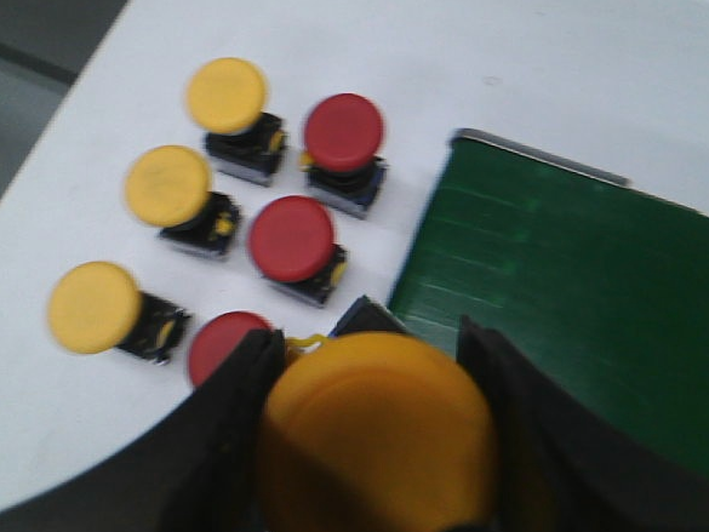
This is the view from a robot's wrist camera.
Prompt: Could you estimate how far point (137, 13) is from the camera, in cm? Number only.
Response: 37.0

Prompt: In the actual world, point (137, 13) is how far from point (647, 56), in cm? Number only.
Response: 31.4

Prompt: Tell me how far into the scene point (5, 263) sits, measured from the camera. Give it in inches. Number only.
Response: 13.2

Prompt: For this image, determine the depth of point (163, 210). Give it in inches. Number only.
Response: 10.2

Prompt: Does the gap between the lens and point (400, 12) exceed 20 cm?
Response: yes

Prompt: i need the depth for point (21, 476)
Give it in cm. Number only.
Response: 30.9

